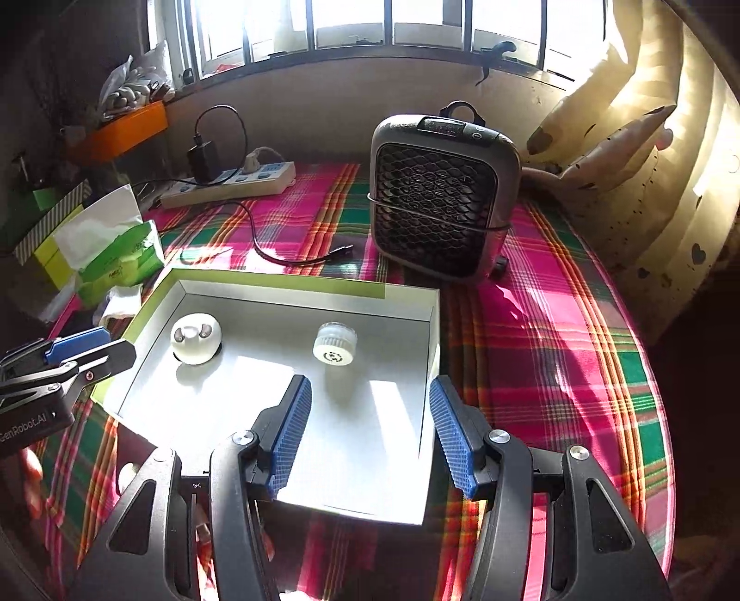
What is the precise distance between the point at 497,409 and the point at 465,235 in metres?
0.125

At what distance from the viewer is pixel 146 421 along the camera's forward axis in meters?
0.157

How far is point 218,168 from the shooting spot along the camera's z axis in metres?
0.389

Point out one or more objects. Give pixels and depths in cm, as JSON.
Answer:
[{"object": "small heater", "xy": [439, 194], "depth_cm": 18.7}]

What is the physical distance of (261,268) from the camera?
0.858 feet

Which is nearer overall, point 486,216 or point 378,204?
point 486,216

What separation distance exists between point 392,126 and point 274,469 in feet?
0.692

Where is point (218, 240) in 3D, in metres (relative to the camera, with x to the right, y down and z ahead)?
(-0.180, -0.085, 0.303)

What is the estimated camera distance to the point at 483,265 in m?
0.206

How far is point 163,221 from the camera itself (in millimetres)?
366

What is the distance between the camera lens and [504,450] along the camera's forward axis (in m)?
0.069

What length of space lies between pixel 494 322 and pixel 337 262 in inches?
5.89

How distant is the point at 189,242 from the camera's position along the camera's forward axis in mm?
309

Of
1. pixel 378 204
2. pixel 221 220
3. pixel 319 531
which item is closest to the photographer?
pixel 319 531

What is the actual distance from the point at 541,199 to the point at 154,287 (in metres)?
0.553

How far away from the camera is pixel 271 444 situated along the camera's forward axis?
0.074 meters

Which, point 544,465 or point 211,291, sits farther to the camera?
point 211,291

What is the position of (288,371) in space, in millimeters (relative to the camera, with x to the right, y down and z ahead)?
(-55, 43, 189)
